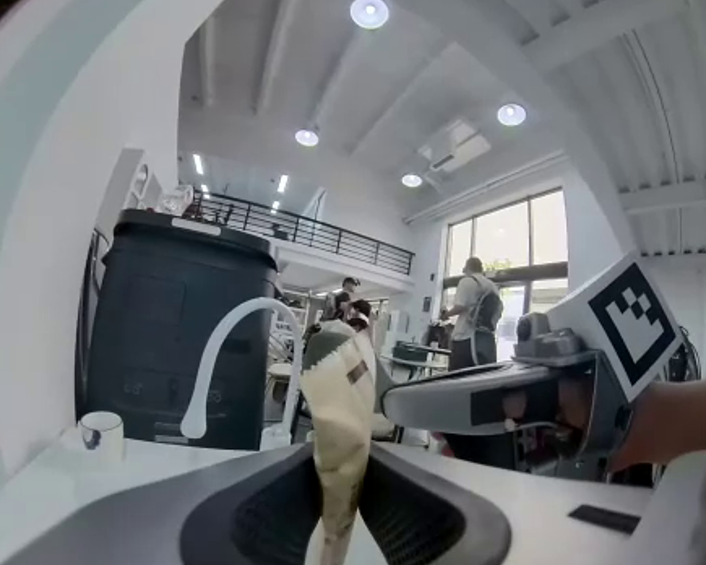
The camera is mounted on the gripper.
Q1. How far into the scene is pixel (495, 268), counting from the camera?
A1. 5.29 metres

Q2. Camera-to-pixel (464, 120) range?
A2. 4.40 metres

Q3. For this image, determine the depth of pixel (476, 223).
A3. 6.02 metres

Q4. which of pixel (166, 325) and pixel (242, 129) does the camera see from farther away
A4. pixel (242, 129)

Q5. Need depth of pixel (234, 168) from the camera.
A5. 5.63 metres

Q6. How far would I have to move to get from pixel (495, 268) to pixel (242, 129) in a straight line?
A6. 6.77 metres

